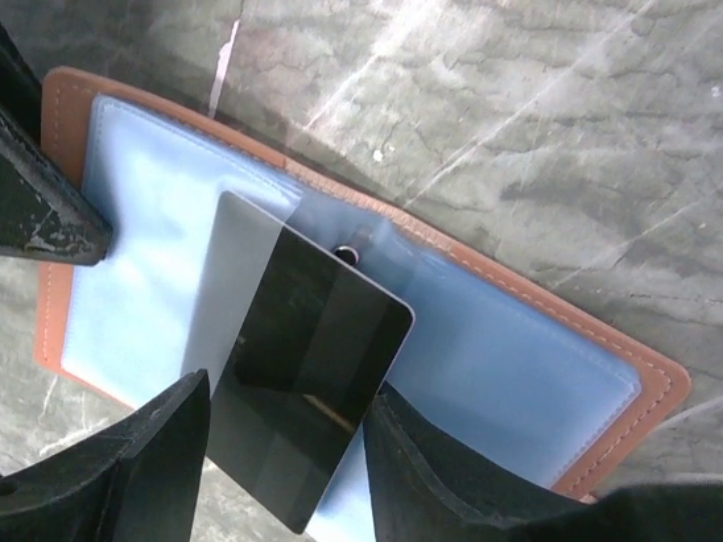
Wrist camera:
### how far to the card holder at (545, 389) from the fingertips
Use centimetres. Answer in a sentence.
The separation between the fingertips and the card holder at (545, 389) measures 6.3 cm.

